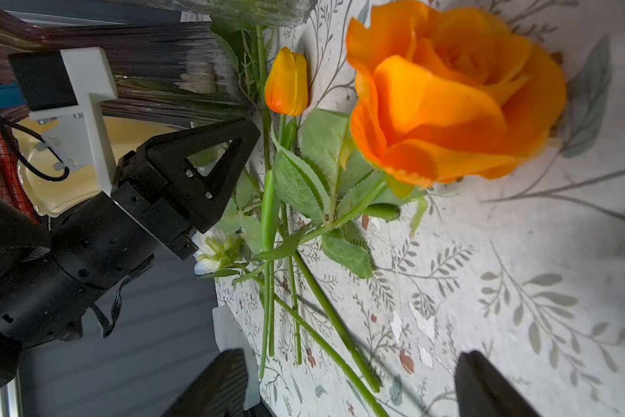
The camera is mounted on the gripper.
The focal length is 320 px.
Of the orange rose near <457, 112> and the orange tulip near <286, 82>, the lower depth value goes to the orange rose.
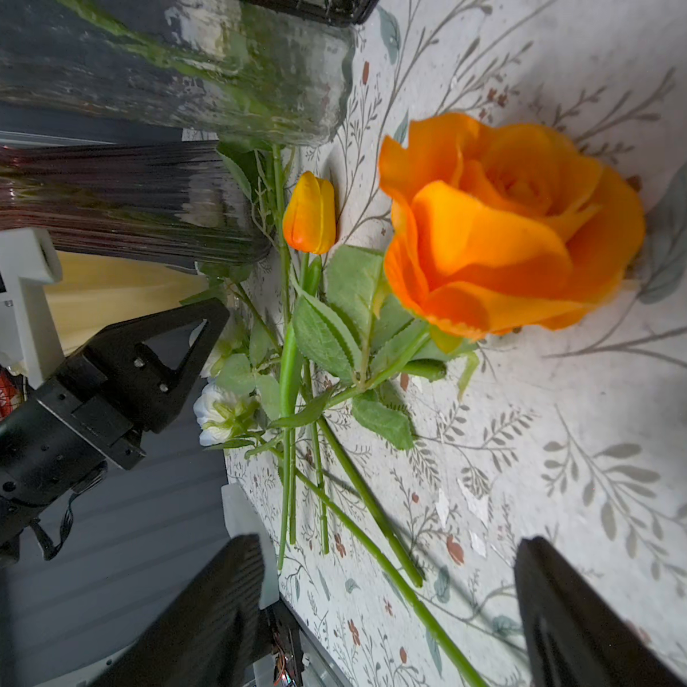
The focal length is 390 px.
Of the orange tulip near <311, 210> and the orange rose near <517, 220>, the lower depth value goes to the orange rose.
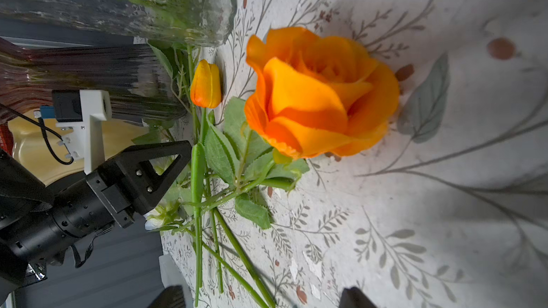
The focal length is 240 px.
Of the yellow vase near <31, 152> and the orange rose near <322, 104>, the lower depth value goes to the orange rose.
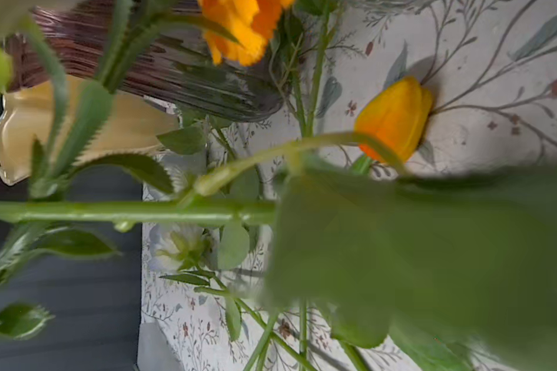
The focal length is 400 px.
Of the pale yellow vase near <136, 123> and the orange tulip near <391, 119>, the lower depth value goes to the orange tulip.
